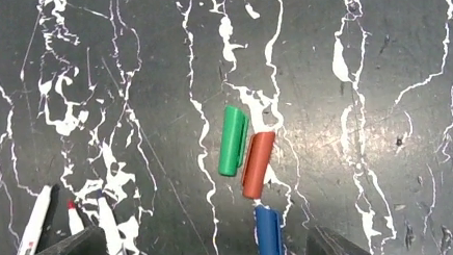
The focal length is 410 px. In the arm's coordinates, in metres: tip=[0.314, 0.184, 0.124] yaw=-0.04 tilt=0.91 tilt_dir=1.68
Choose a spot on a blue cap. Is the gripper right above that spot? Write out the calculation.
Blue cap: pixel (269, 231)
Spot straight below the gripper: (241, 217)
Gap right in the image ≈ 0.018 m
Gap up in the image ≈ -0.007 m
Image right, in the arm's axes = (cos(yaw), sin(yaw)) = (cos(-0.04), sin(-0.04)) = (0.999, -0.040)
Image up, in the arm's axes = (-sin(yaw), cos(yaw)) = (0.040, 0.999)
Move = gap right * image right + gap up * image up = 0.018 * (0.999, -0.040) + (-0.007) * (0.040, 0.999) = (0.018, -0.008) m
Goal = tip + move = (0.314, 0.184) + (0.018, -0.008) = (0.332, 0.176) m
Length of the move = sqrt(0.018^2 + (-0.008)^2) = 0.01970 m
Lined up (within 0.02 m)? 0.01970 < 0.02, so yes
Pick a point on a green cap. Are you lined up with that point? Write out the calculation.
Green cap: pixel (234, 131)
Spot straight below the gripper: (241, 217)
Gap right in the image ≈ -0.003 m
Gap up in the image ≈ 0.053 m
Image right, in the arm's axes = (cos(yaw), sin(yaw)) = (cos(-0.04), sin(-0.04)) = (0.999, -0.040)
Image up, in the arm's axes = (-sin(yaw), cos(yaw)) = (0.040, 0.999)
Move = gap right * image right + gap up * image up = -0.003 * (0.999, -0.040) + 0.053 * (0.040, 0.999) = (-0.001, 0.053) m
Goal = tip + move = (0.314, 0.184) + (-0.001, 0.053) = (0.313, 0.237) m
Length of the move = sqrt((-0.001)^2 + 0.053^2) = 0.053 m
Lined up (within 0.02 m)? 0.053 >= 0.02, so no
